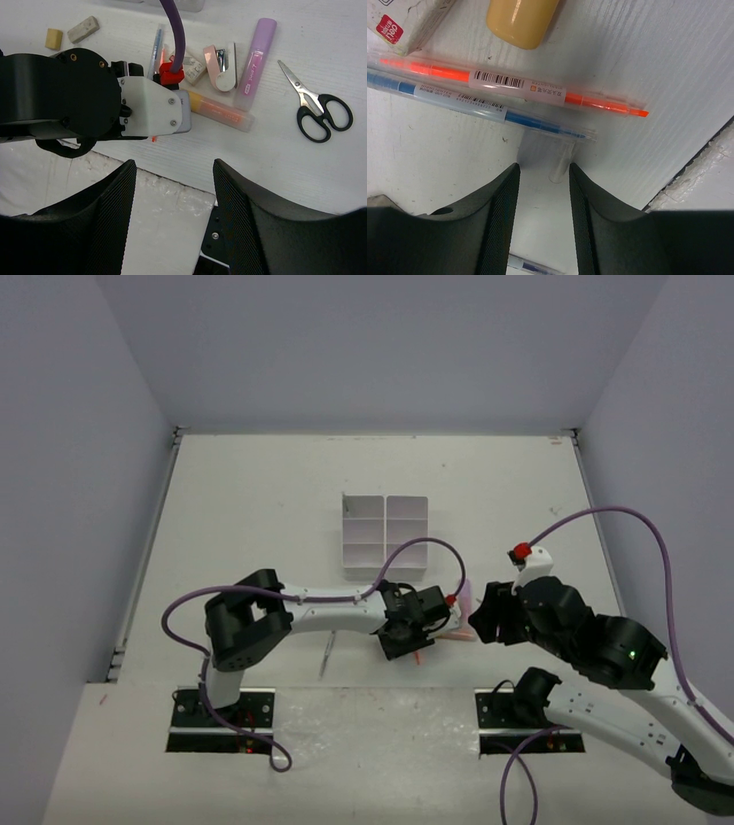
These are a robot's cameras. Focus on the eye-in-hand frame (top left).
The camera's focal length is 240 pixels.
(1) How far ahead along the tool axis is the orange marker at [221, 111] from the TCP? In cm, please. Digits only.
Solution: 14.3
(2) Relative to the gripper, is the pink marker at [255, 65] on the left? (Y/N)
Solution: N.
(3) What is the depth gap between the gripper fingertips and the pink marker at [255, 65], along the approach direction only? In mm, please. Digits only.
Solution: 177
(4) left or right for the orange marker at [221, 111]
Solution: right
